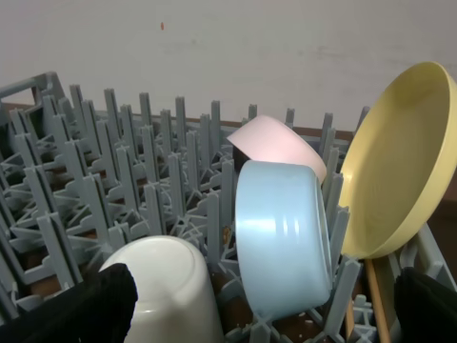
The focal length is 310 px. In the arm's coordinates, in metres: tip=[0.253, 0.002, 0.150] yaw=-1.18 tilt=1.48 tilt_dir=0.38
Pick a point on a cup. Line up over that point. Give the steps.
Cup: at (163, 287)
Where the gripper would land: below the picture
Error right in the picture ≈ -0.046 m
Error up in the picture ≈ 0.036 m
Picture right, in the arm's axes = (cos(yaw), sin(yaw)) = (cos(-1.18), sin(-1.18)) = (0.381, -0.925)
Picture up, in the arm's axes = (-sin(yaw), cos(yaw)) = (0.925, 0.381)
Move = error right * picture right + error up * picture up = -0.046 * (0.381, -0.925) + 0.036 * (0.925, 0.381) = (0.016, 0.056) m
Target = tip + move = (0.253, 0.002) + (0.016, 0.056) = (0.269, 0.058) m
Length of the move = sqrt(0.016^2 + 0.056^2) = 0.058 m
Lined up before moving (within 0.02 m)? 0.058 >= 0.02, so no
